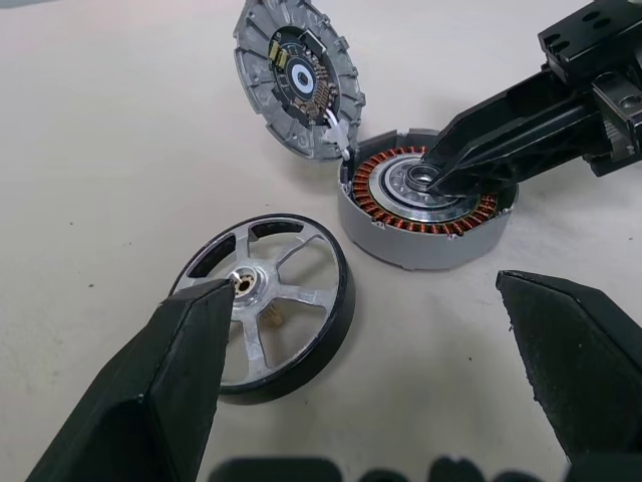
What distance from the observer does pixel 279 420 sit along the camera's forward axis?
149 millimetres

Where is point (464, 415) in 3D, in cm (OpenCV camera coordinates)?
(5.4, 6.5, 14.8)

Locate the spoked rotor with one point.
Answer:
(266, 295)

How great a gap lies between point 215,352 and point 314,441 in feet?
0.25

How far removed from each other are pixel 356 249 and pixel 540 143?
0.10m

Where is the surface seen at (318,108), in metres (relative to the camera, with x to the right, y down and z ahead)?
(-0.002, -0.073, 0.214)

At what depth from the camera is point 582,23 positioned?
15.5 centimetres

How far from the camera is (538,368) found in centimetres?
8.7

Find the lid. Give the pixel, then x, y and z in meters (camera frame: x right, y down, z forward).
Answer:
[298, 81], at (-0.012, -0.085, 0.205)

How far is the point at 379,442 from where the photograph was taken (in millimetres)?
143

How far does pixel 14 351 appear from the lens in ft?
0.55

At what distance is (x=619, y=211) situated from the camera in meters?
0.22

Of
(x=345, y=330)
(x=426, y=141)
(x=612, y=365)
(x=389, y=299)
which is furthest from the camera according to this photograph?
(x=426, y=141)

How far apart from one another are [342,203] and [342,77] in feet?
0.27

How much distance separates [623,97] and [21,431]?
252 millimetres

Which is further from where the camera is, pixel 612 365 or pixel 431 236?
pixel 431 236

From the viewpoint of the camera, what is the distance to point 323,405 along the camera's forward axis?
152 mm

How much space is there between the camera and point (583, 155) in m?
0.17

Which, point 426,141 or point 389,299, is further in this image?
point 426,141
